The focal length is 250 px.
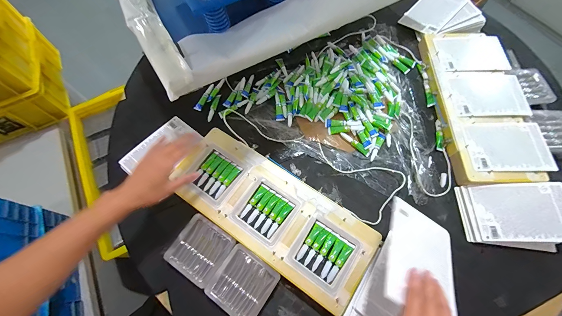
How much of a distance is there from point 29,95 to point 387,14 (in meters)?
1.095

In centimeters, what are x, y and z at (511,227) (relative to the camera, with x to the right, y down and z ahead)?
(44.7, 13.4, 48.6)

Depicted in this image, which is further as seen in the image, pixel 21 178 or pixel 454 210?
pixel 21 178

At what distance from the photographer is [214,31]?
0.520 metres

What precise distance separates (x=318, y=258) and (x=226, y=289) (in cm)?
17.8

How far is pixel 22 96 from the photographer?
743 millimetres

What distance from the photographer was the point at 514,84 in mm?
604

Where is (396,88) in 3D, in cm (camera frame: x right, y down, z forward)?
(29.8, -17.8, 64.6)

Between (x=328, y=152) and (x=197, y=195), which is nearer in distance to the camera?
(x=197, y=195)

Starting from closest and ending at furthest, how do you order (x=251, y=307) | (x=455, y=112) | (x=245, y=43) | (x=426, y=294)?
1. (x=426, y=294)
2. (x=251, y=307)
3. (x=245, y=43)
4. (x=455, y=112)

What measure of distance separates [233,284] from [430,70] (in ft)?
2.244

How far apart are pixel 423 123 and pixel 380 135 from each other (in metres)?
0.124

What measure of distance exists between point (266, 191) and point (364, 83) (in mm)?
373

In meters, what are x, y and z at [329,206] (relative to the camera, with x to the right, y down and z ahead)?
(0.098, 0.098, 0.505)

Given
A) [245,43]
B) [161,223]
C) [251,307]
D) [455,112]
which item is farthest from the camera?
[161,223]

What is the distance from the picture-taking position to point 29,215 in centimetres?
58.3

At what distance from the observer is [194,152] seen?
55.6 centimetres

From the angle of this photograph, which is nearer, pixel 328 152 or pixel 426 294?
pixel 426 294

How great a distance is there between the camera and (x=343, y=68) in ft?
2.124

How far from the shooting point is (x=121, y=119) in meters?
0.647

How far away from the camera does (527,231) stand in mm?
478

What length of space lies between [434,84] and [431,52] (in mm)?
98

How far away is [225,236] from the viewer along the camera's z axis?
497 millimetres
